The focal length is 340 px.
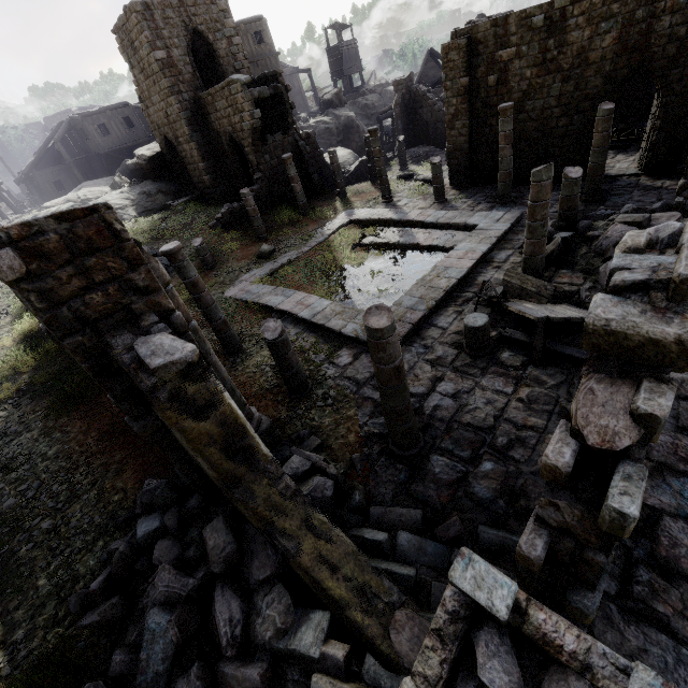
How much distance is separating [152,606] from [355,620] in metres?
3.14

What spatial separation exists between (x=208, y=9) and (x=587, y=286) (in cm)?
2629

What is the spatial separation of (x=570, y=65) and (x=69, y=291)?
773 inches

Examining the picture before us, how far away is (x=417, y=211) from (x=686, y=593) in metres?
16.2

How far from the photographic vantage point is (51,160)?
35438 millimetres

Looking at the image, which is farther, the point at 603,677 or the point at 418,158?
the point at 418,158

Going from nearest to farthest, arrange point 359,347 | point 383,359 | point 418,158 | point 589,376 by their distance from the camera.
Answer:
point 589,376, point 383,359, point 359,347, point 418,158

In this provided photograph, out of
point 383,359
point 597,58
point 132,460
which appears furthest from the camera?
point 597,58

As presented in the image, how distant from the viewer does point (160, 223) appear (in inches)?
861

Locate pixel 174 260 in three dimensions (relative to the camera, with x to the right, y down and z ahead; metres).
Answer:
(-4.61, -2.27, 9.38)

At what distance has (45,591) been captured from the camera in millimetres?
6188

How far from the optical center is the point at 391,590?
14.8 ft

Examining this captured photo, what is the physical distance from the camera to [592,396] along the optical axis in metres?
3.08

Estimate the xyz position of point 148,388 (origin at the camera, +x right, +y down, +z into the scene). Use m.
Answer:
(-2.27, 0.52, 4.00)

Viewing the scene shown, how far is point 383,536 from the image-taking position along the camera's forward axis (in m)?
5.09

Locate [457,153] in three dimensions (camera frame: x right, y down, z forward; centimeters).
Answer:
(623, -1049, 1891)

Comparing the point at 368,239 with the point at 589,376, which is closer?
the point at 589,376

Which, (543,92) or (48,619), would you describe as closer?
(48,619)

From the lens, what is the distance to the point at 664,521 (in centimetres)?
509

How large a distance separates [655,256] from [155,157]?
3155 centimetres

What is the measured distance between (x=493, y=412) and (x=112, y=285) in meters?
7.16

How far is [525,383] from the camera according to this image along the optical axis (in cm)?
774

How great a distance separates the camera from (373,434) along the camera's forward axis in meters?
7.71
